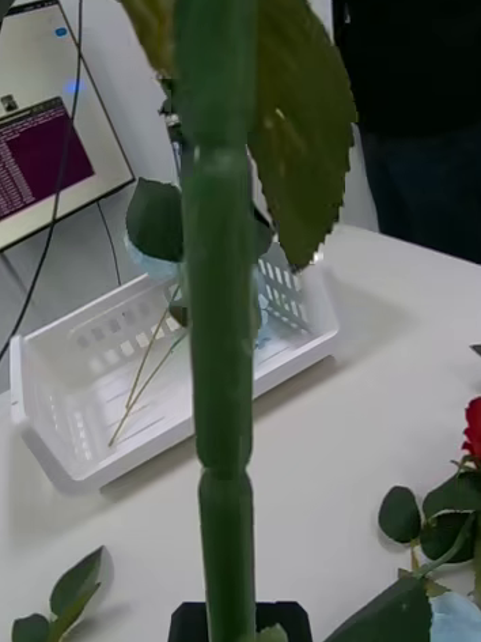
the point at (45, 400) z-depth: 25 in
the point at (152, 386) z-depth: 27 in
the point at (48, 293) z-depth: 84 in
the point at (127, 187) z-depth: 83 in
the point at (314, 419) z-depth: 21 in
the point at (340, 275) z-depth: 31 in
